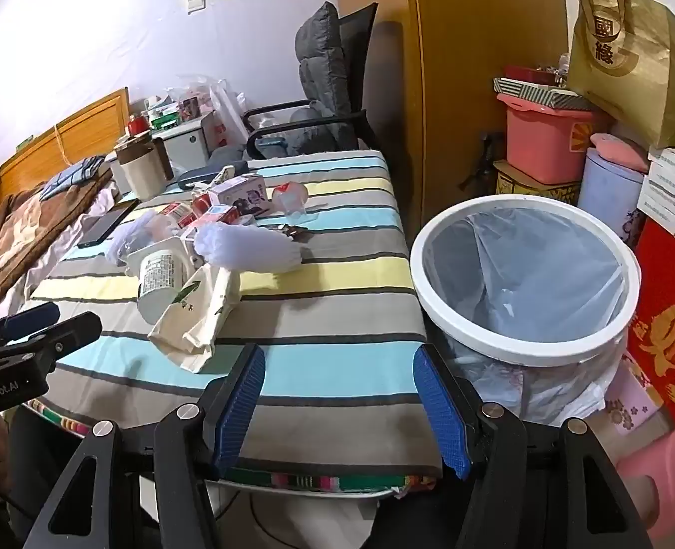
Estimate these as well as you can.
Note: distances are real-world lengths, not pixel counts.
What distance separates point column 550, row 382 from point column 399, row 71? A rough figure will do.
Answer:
~31 in
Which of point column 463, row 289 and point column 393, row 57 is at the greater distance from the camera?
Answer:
point column 393, row 57
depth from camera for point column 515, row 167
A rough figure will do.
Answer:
~27 in
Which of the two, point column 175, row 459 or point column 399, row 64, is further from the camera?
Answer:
point column 399, row 64
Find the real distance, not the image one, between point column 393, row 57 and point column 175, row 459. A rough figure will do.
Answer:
~35 in
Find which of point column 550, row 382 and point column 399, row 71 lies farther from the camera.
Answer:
point column 399, row 71
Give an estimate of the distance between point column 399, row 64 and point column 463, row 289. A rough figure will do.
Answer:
~25 in
